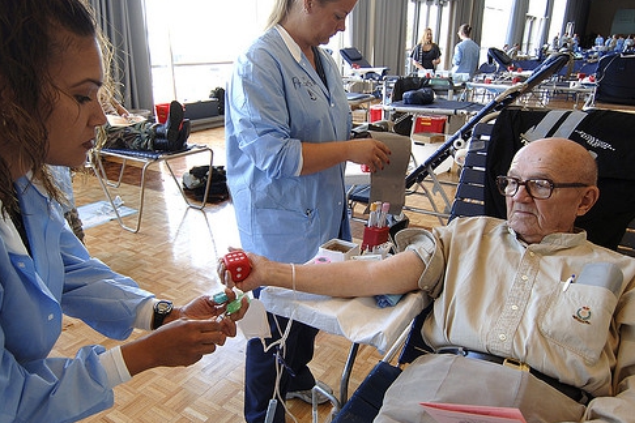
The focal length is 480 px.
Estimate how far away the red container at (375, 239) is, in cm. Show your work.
Edges: (362, 239), (388, 239)
True size ≈ 7.3 cm
Size in the image = 388 - 362 = 26 px
Depth = focal length · true size / size in the image = 480 · 7.3 / 26 = 134.8 cm
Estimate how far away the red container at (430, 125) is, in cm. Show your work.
Edges: (413, 124), (446, 125)
True size ≈ 35.2 cm
Size in the image = √((446 - 413)² + (125 - 124)²) = 33 px
Depth = focal length · true size / size in the image = 480 · 35.2 / 33 = 512.0 cm
